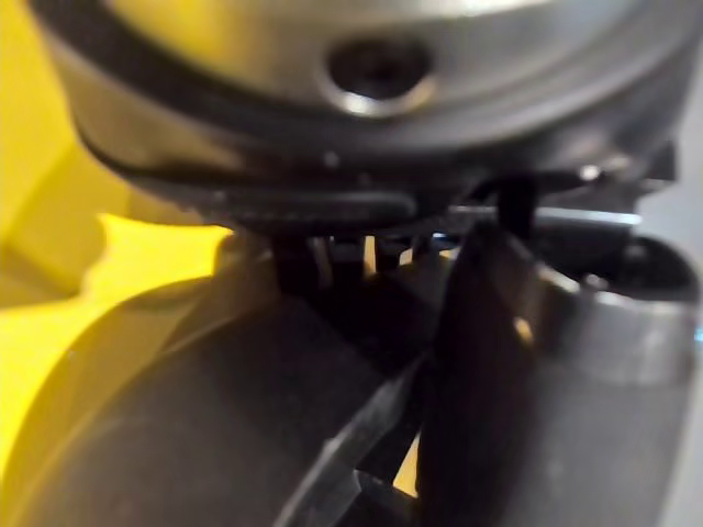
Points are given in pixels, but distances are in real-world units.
pixel (141, 407) ↔ pixel (430, 342) distance: 65 millimetres
depth of pixel (57, 435): 98 millimetres
pixel (395, 215) depth estimate: 64 millimetres
sensor-to-pixel (354, 505) distance: 80 millimetres
pixel (63, 438)–pixel (135, 430) distance: 74 millimetres
pixel (135, 430) camera range: 64 millimetres
